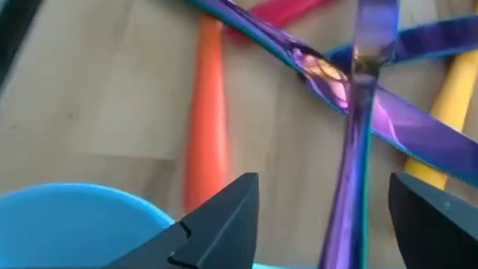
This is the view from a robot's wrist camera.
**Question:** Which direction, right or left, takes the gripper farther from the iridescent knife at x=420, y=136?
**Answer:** Left.

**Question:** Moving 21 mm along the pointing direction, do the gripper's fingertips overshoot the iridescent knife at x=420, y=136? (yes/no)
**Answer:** No.

